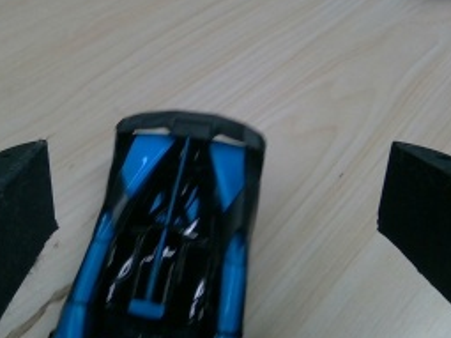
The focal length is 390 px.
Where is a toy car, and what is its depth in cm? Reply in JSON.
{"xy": [158, 294], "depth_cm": 13.2}
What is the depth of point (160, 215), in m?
0.15
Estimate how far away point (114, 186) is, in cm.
16.3
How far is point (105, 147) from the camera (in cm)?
21.3
